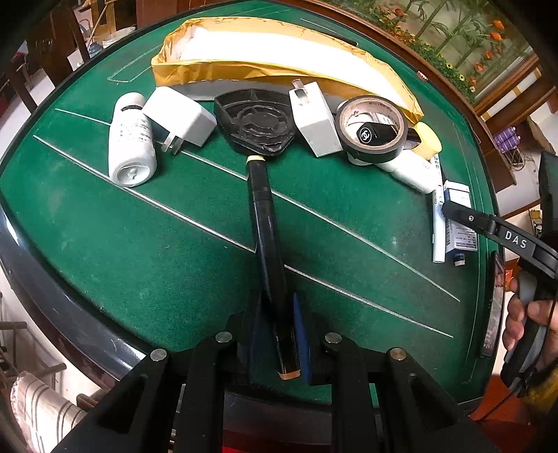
Prompt: closer one? point (427, 254) / point (189, 65)
Use a full sentence.
Response: Measured from the camera, the closer of point (427, 254) and point (189, 65) is point (189, 65).

Prompt: What depth would a depth sensor at the camera report for point (325, 390)? Tell me briefly.
Response: Point (325, 390) sits 12.4 centimeters from the camera.

Prompt: Estimate the distance between the camera and point (159, 185). Tell me briefly.
Response: Point (159, 185) lies at roughly 13.3 centimeters from the camera.

Prompt: i need the depth for point (438, 242)
Tell me briefly.
Response: The scene depth at point (438, 242) is 17.4 centimeters.

Prompt: Using depth, how far is point (427, 254) from point (224, 69)? Use a full sentence.
Response: The real-world distance between point (427, 254) and point (224, 69) is approximately 25.0 centimeters.

Prompt: Looking at this photo, what's the depth of point (224, 69)? Tell me briefly.
Response: The image puts point (224, 69) at a depth of 12.1 centimeters.

